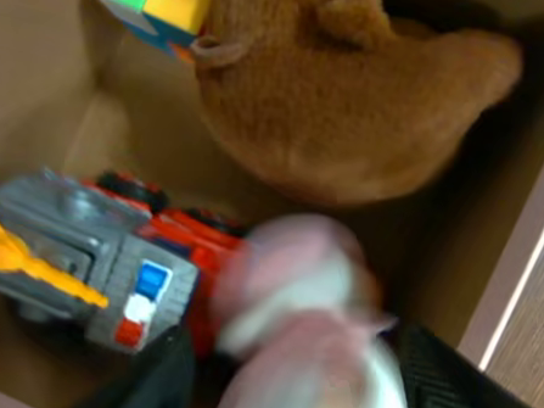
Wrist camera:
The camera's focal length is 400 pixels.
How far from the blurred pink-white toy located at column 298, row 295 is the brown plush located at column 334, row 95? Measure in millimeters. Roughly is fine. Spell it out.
seventy-two millimetres
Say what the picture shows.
The picture shows a close view from above of assorted toys in a cardboard box, with dark gripper fingers at the bottom edge.
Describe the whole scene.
Several toys are inside a brown cardboard box, including a brown plush, a red and gray toy vehicle with a yellow part, and part of a colorful cube. A blurred pink and white toy is near the bottom, close to dark gripper fingers. A wood-like surface shows outside the box at the right.
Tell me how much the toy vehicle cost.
Can't tell from the photo.
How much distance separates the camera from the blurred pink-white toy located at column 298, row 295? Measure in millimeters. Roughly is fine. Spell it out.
one hundred forty-two millimetres
